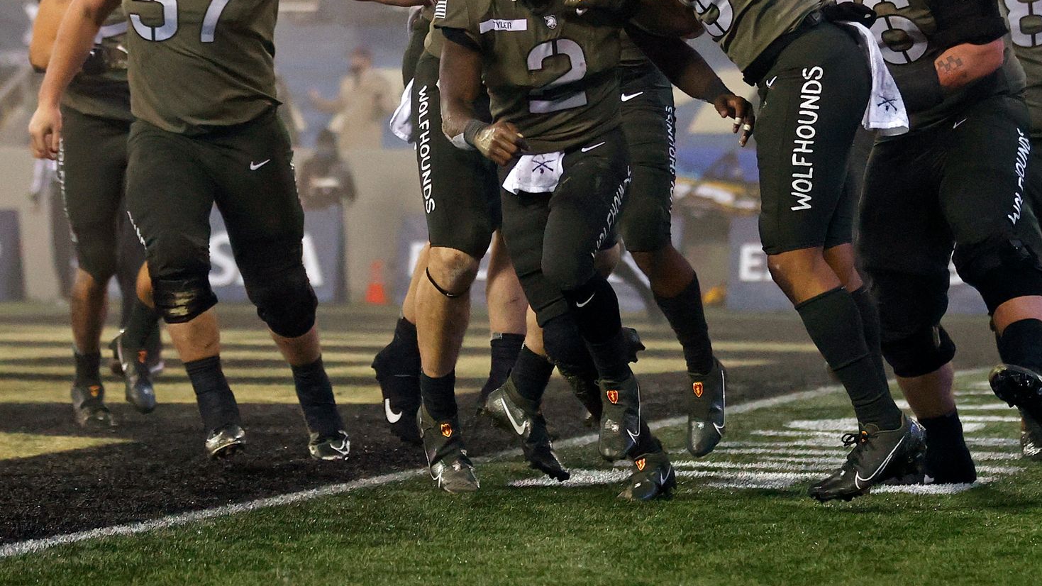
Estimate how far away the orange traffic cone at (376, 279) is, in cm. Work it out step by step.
Edge pixels: (376, 259), (376, 304)
Real size: about 34.4 cm
Size in pixels = 304 - 259 = 45 px
Focal length: about 3600 px
Depth = focal length * real size / size in pixels = 3600 * 34.4 / 45 = 2752.0 cm
